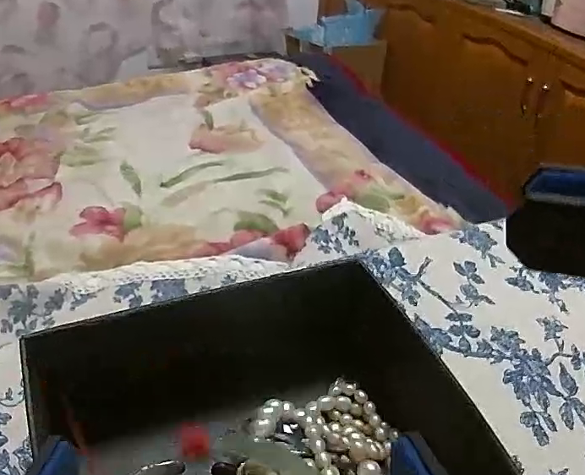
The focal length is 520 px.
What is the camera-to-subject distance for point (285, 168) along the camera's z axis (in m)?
0.94

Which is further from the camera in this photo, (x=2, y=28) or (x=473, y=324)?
(x=2, y=28)

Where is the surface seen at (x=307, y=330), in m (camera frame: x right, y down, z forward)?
(0.006, 0.036, 0.201)

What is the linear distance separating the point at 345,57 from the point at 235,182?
1084 millimetres

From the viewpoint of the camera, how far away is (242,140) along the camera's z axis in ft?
3.34

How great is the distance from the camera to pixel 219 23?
195.6cm

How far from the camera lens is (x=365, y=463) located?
16.8cm

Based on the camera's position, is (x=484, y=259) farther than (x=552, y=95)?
No

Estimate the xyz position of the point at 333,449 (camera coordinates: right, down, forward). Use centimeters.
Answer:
(1.6, 7.4, 17.2)

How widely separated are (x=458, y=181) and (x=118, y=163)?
644 millimetres

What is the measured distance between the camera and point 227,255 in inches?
26.98

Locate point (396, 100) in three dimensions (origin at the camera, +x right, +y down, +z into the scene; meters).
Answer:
(0.390, -0.512, 1.862)

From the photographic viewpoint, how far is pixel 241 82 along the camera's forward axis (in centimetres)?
125.5

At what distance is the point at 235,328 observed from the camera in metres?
0.19

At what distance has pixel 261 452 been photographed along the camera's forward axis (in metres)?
0.16

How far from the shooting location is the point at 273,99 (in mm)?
1186

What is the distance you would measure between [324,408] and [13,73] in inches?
75.85

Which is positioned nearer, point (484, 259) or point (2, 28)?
point (484, 259)

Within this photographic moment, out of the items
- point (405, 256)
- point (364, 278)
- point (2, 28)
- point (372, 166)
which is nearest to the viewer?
point (364, 278)

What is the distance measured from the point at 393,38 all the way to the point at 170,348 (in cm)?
184.1

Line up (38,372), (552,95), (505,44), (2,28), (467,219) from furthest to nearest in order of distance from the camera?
(2,28)
(505,44)
(552,95)
(467,219)
(38,372)

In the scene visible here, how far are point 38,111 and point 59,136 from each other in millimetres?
156

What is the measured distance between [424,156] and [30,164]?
0.78 metres
